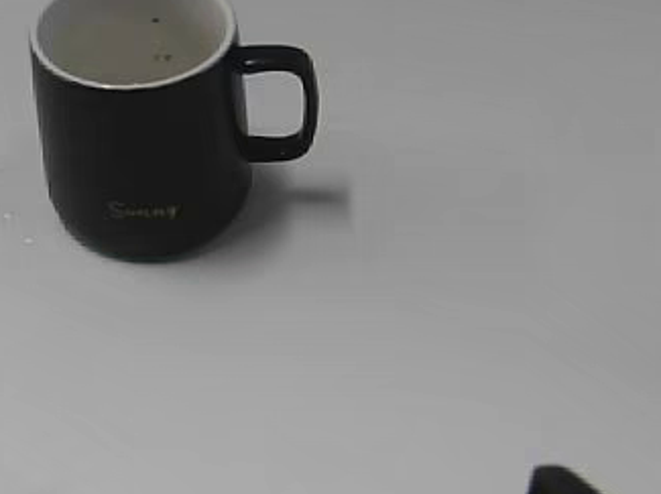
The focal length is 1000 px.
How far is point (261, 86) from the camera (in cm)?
49.8
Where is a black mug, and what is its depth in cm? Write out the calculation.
Pixel: (139, 110)
Edges: (40, 131), (318, 93)
Span in pixels = sqrt((318 - 40)^2 + (131 - 93)^2) = 281 px
Physical span: about 11.2 cm
Depth = focal length * physical span / span in pixels = 1000 * 11.2 / 281 = 39.9 cm
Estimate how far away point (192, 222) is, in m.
0.415
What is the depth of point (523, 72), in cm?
50.7
